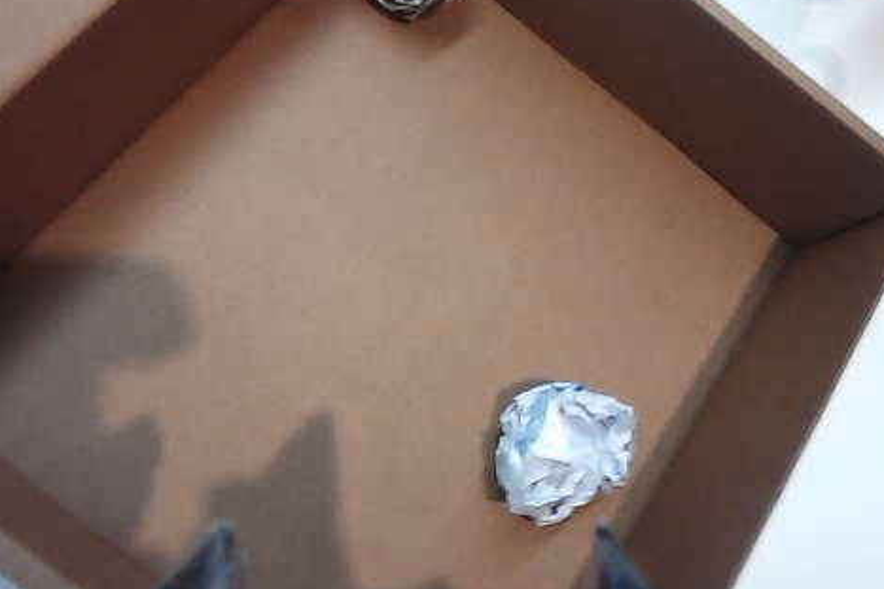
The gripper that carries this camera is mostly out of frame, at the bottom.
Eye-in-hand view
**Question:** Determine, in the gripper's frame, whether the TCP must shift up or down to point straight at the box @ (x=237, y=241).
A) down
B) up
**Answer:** A) down

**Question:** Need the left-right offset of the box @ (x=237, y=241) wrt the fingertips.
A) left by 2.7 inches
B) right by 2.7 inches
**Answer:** A) left by 2.7 inches

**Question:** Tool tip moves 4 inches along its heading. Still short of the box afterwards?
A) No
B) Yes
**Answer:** B) Yes

